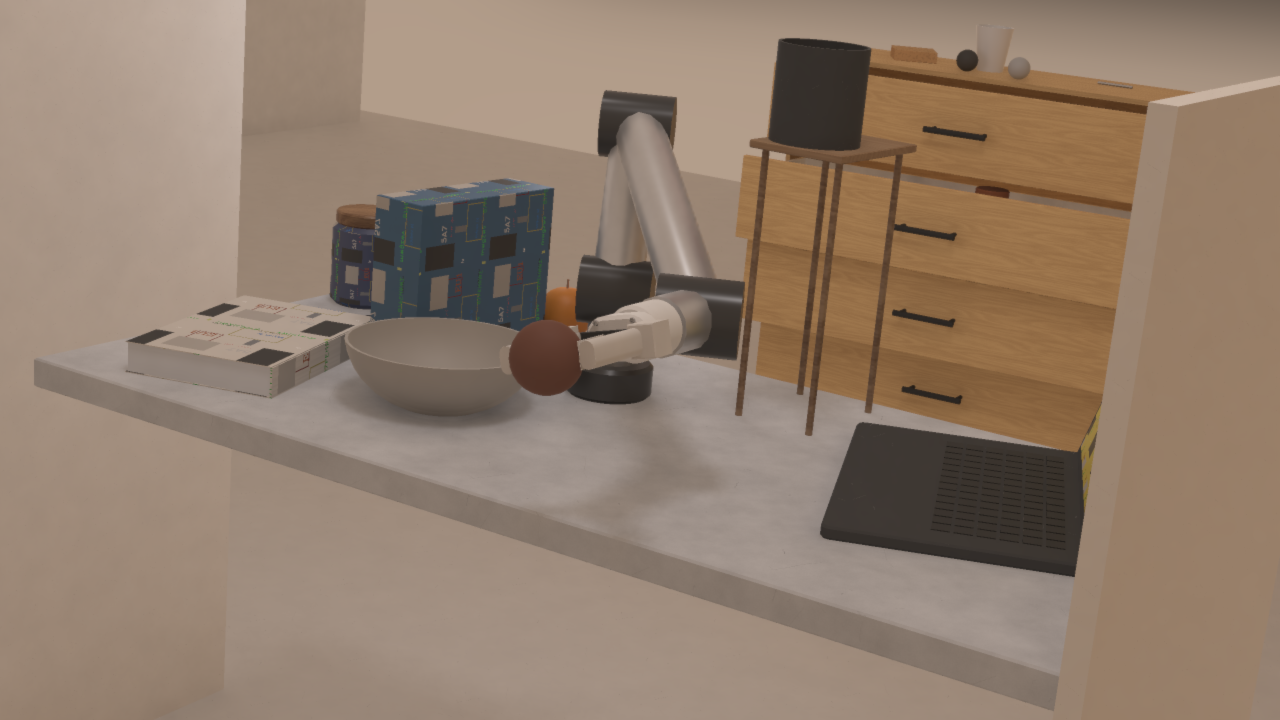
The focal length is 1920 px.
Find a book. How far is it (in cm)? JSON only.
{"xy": [246, 346], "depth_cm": 189.4}
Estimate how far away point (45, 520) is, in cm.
229.8
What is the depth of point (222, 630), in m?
2.612
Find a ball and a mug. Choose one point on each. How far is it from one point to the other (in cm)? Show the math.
Ball: pixel (545, 358), depth ~ 140.7 cm
Mug: pixel (819, 94), depth ~ 180.1 cm
Offset across the image ~ 34.3 cm
Depth offset = 180.1 - 140.7 = 39.4 cm
Straight-line distance = sqrt(offset across the image**2 + depth offset**2) = sqrt(34.3**2 + 39.4**2) = 52.2 cm
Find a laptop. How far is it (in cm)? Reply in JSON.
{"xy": [962, 497], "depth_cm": 169.0}
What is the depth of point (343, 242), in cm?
218.6
